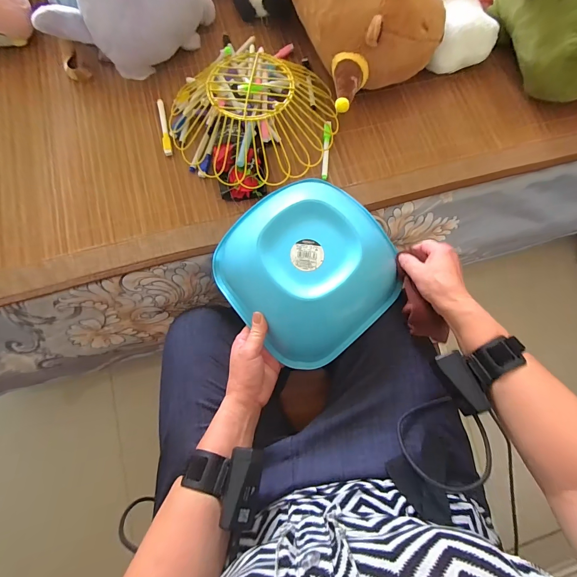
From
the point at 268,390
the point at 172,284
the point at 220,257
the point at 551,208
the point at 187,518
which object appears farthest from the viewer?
the point at 551,208

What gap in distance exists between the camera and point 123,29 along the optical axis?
18.86 inches

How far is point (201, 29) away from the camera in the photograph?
587mm

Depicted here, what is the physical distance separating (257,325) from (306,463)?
0.18 metres

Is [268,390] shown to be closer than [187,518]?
No

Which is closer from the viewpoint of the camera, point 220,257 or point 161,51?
point 220,257

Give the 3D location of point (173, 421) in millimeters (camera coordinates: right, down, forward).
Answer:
(-151, 176, 428)

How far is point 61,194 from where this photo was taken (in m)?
0.53

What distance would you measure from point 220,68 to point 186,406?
52.3 centimetres

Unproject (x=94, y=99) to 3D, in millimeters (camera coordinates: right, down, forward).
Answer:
(-355, -348, 570)

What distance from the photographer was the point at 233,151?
48.3cm

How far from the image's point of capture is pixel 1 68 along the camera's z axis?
1.944 ft

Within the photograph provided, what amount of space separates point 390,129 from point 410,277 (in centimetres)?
30.3

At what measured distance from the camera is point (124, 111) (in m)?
0.56

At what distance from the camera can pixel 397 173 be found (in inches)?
20.84

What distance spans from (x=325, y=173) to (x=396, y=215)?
14.6 centimetres

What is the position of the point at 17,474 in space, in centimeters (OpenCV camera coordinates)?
(-89.0, 61.0, 109.8)

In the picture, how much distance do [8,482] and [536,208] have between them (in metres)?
1.70

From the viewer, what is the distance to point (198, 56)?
58.3cm

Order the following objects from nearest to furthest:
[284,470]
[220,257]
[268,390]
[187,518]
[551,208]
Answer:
1. [187,518]
2. [284,470]
3. [268,390]
4. [220,257]
5. [551,208]

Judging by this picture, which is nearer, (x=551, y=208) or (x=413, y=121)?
(x=413, y=121)

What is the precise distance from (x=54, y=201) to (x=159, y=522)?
50.0 centimetres

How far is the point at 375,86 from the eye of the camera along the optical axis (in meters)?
0.50
